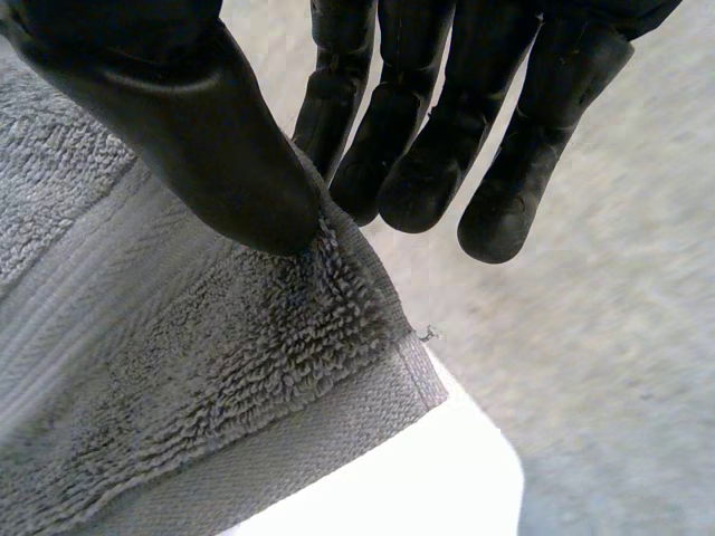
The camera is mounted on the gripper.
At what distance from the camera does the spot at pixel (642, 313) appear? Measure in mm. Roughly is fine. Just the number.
574
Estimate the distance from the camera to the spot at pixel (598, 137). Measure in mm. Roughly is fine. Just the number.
548
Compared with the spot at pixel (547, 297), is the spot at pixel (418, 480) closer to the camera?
yep
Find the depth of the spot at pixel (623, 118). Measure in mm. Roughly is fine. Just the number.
531
